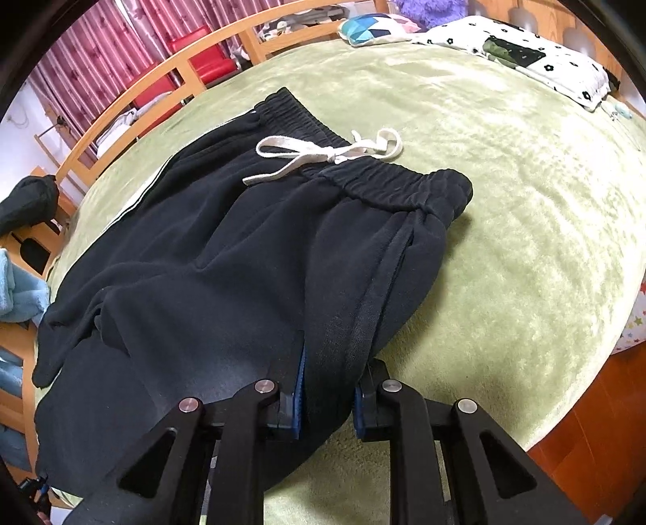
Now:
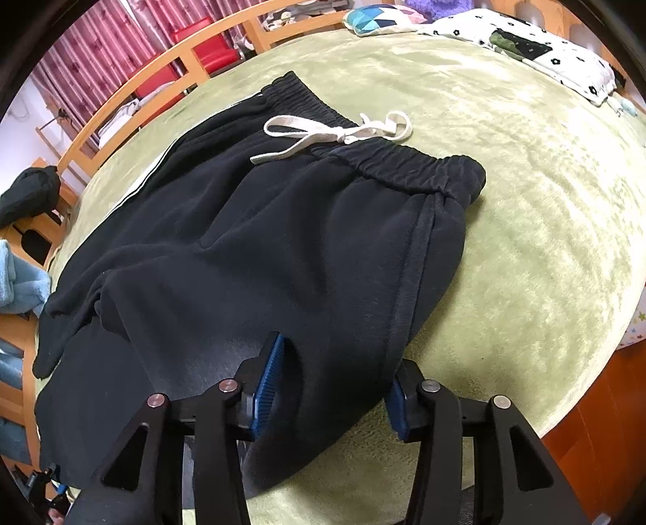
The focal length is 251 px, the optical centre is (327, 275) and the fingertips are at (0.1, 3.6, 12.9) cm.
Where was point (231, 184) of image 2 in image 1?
[225, 205]
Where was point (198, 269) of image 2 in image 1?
[193, 289]
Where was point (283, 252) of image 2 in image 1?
[274, 277]
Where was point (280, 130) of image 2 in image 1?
[272, 151]
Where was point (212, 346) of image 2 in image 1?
[207, 365]
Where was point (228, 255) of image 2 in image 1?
[221, 275]
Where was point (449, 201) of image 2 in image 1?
[430, 218]
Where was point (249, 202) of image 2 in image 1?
[242, 224]
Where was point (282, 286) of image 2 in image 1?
[273, 309]
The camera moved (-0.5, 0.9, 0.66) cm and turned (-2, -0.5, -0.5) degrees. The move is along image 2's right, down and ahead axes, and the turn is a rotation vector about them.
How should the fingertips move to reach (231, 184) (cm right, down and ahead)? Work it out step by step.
Match in image 1: (225, 205)
Lens distortion: too large to triangulate
Depth ≈ 20.7 cm
Right of the camera ≈ -8.8 cm
Down from the camera ≈ -8.3 cm
From the fingertips = (right, down, depth) - fingertips = (-8.8, -8.3, 20.7) - (0.1, 3.6, 12.9) = (-8.9, -11.9, 7.8) cm
Would closing now pinch that exact spot? no
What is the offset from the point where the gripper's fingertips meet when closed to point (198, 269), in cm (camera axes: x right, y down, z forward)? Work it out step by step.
Match in image 1: (193, 289)
Lens distortion: too large to triangulate
Depth ≈ 17.3 cm
Right of the camera ≈ -9.9 cm
Down from the camera ≈ -0.5 cm
From the fingertips = (right, down, depth) - fingertips = (-9.9, -0.5, 17.3) - (0.1, 3.6, 12.9) = (-10.0, -4.1, 4.4) cm
Would closing now pinch that exact spot? no
